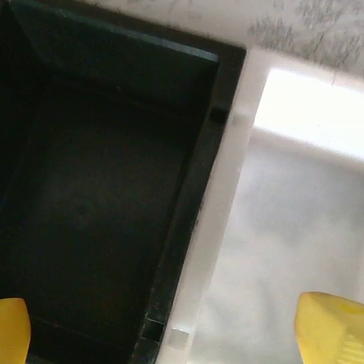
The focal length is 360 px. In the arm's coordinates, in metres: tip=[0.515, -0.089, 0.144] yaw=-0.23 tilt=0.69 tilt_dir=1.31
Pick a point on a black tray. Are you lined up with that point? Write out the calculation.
Black tray: at (88, 192)
Going straight down, the gripper lands at: (159, 300)
Offset right in the picture ≈ -0.040 m
Offset up in the picture ≈ 0.058 m
Picture right, in the arm's axes = (cos(yaw), sin(yaw)) = (cos(-0.23), sin(-0.23)) = (0.974, -0.228)
Picture up, in the arm's axes = (-sin(yaw), cos(yaw)) = (0.228, 0.974)
Move = offset right × picture right + offset up × picture up = -0.040 × (0.974, -0.228) + 0.058 × (0.228, 0.974) = (-0.026, 0.066) m
Goal = tip + move = (0.515, -0.089) + (-0.026, 0.066) = (0.489, -0.023) m
Distance to move = √((-0.026)² + 0.066²) = 0.071 m
Lined up (within 0.02 m)? 0.071 ≥ 0.02, so no
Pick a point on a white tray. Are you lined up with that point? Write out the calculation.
White tray: at (317, 237)
Going straight down, the gripper lands at: (159, 300)
Offset right in the picture ≈ 0.098 m
Offset up in the picture ≈ 0.029 m
Picture right, in the arm's axes = (cos(yaw), sin(yaw)) = (cos(-0.23), sin(-0.23)) = (0.974, -0.228)
Picture up, in the arm's axes = (-sin(yaw), cos(yaw)) = (0.228, 0.974)
Move = offset right × picture right + offset up × picture up = 0.098 × (0.974, -0.228) + 0.029 × (0.228, 0.974) = (0.102, 0.006) m
Goal = tip + move = (0.515, -0.089) + (0.102, 0.006) = (0.617, -0.083) m
Distance to move = √(0.102² + 0.006²) = 0.102 m
Lined up (within 0.02 m)? 0.102 ≥ 0.02, so no
